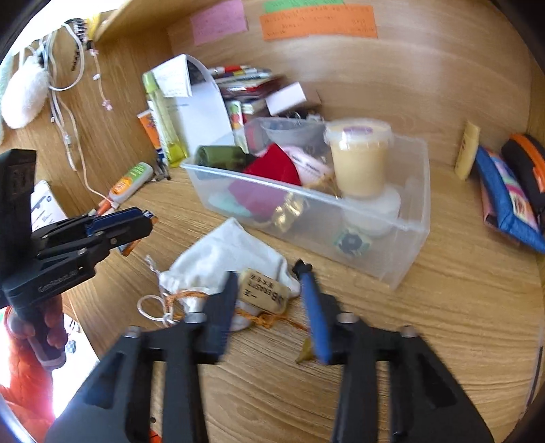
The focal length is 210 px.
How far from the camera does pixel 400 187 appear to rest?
0.242 metres

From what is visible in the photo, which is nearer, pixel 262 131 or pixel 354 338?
pixel 354 338

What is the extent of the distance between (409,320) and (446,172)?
0.287m

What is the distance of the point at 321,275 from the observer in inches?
7.22

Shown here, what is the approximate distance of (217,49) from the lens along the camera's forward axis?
0.327m

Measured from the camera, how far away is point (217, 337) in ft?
0.224

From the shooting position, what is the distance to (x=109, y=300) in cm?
19.2

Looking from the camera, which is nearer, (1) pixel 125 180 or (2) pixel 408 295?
(2) pixel 408 295

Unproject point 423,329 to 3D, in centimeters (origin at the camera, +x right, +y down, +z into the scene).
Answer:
(12.8, 8.4, 12.4)

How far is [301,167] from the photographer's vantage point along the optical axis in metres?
0.212

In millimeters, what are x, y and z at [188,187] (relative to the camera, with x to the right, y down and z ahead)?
(-136, -65, 334)

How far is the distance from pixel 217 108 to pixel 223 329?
13.33 inches

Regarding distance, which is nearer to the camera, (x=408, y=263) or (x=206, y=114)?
(x=408, y=263)

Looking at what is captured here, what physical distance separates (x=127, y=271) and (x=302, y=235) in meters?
0.219

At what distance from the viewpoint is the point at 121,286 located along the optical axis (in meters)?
0.204

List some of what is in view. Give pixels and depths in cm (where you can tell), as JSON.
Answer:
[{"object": "orange cord", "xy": [269, 319]}, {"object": "wooden tag", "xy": [264, 290]}, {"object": "white drawstring pouch", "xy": [225, 256], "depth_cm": 16.4}]

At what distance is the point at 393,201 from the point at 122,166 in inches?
19.73

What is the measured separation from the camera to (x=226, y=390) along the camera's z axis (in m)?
0.121
